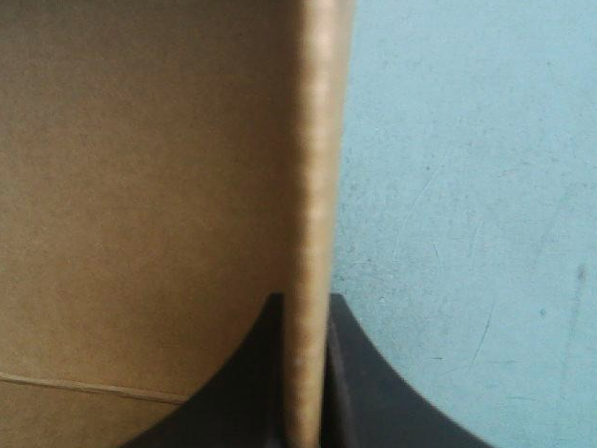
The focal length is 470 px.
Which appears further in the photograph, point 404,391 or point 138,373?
point 138,373

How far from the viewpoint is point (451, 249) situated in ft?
1.019

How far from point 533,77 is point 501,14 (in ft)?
0.168

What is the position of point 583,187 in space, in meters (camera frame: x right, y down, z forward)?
(0.192, -0.025, 0.320)

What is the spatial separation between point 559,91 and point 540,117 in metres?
0.024

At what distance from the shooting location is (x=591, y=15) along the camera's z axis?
0.337m

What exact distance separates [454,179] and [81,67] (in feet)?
0.779

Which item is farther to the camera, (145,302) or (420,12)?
(420,12)

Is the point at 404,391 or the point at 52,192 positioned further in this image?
the point at 52,192

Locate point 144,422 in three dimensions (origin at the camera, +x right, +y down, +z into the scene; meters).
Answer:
(-0.060, 0.078, 0.190)

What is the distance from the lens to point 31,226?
18.1 centimetres

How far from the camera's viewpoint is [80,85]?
0.167 meters

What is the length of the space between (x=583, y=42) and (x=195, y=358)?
1.107 feet

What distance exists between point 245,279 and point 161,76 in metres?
0.080

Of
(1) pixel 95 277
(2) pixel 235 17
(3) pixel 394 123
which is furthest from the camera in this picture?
(3) pixel 394 123

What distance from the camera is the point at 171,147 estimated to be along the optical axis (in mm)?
170

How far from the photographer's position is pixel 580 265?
313 millimetres

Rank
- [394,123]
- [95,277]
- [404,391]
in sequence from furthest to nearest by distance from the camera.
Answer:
1. [394,123]
2. [95,277]
3. [404,391]

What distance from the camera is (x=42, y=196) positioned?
17.8 centimetres

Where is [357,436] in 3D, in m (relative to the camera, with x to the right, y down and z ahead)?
(0.008, 0.029, 0.065)

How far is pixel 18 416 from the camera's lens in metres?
0.196

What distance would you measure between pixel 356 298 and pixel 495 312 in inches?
3.52

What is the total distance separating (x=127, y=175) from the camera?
174 mm
